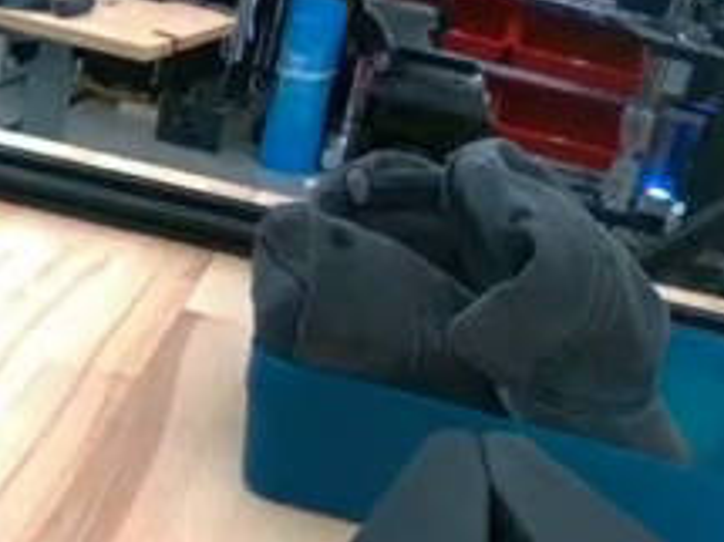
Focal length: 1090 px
**Given pixel (671, 126) and pixel (72, 516), return the one farther from the camera. Use a full sentence.**
Ranking pixel (671, 126) and pixel (72, 516) by depth, the farther comes out as pixel (671, 126).

**How much more remote from the camera is pixel (513, 18) than pixel (429, 402)? Round it. Use a full sentence.**
From the camera, pixel (513, 18) is more distant than pixel (429, 402) by 417 cm.

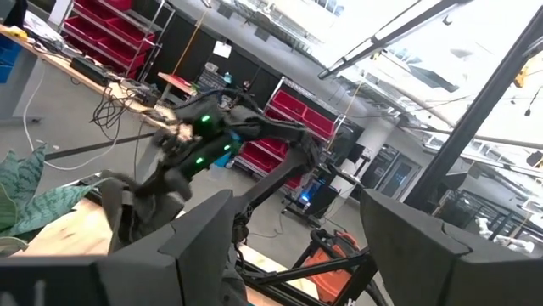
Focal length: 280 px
**Given pixel (289, 293) and pixel (97, 223), return the one farther from the camera. Use a full sentence.**
Ranking pixel (289, 293) and pixel (97, 223) by depth, the farther comes out as pixel (289, 293).

**How much more remote from the camera is pixel (157, 60) than pixel (177, 161)? Round it. Use a full sentence.**
From the camera, pixel (157, 60) is more distant than pixel (177, 161) by 424 cm.

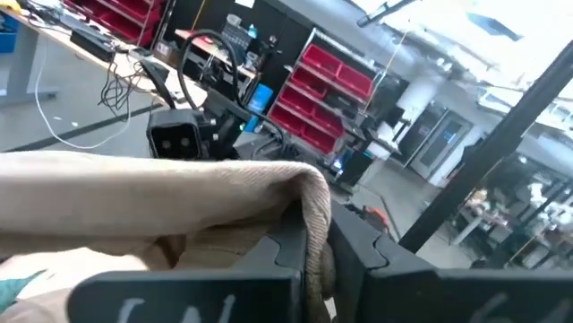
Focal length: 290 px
**Given pixel (487, 124) and pixel (498, 140), return the one farther from the camera. Use a full sentence.**
Ranking pixel (487, 124) and pixel (498, 140) by depth, the farther comes out as pixel (487, 124).

**How much more remote from the camera is pixel (48, 121) than pixel (84, 178)? Round it. Use a full sentence.**
From the camera, pixel (48, 121) is more distant than pixel (84, 178) by 223 cm.

